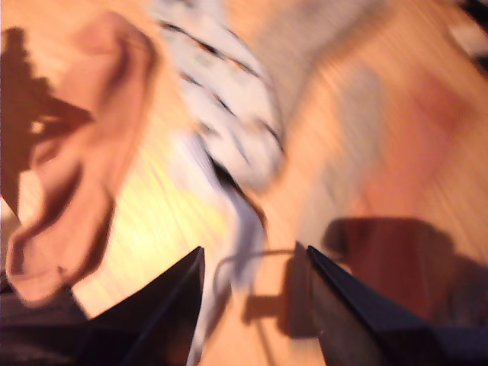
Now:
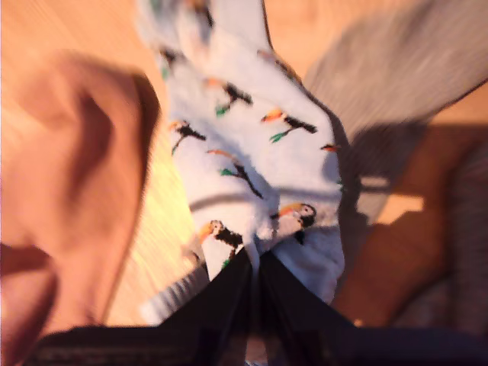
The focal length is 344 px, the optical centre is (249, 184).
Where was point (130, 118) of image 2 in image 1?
[144, 58]
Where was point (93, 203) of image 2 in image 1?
[115, 112]
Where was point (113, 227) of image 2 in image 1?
[128, 130]
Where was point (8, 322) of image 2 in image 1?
[43, 201]
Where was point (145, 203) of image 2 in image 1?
[149, 117]
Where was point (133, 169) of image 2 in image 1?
[143, 93]
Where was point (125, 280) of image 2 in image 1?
[133, 170]
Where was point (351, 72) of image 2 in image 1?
[276, 33]
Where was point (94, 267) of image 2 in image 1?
[112, 160]
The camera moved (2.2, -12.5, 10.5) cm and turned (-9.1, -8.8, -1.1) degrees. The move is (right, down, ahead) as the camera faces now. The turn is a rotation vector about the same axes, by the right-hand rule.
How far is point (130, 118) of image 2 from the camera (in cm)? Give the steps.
Same point in image 1: (144, 58)
Lens distortion: small
Without the rotation = (144, 58) rotated by (9.1, 8.8, 1.1) degrees = (197, -4)
Disparity in y = -4 − 118 = -122 px
Pixels from centre = -4 − 184 = -188 px
Depth = (focal length × move down − pixels from centre × move ahead) / disparity = (344 × (-12.5) − (-188) × 10.5) / (-122) = (-4300 − (-1974)) / (-122) = -2326 / (-122) = 19.1 cm
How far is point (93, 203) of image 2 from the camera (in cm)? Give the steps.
Same point in image 1: (115, 112)
Lens distortion: small
Without the rotation = (115, 112) rotated by (9.1, 8.8, 1.1) degrees = (170, 55)
Disparity in y = 55 − 203 = -148 px
Pixels from centre = 55 − 184 = -129 px
Depth = (focal length × move down − pixels from centre × move ahead) / disparity = (344 × (-12.5) − (-129) × 10.5) / (-148) = (-4300 − (-1354.5)) / (-148) = -2945.5 / (-148) = 19.9 cm
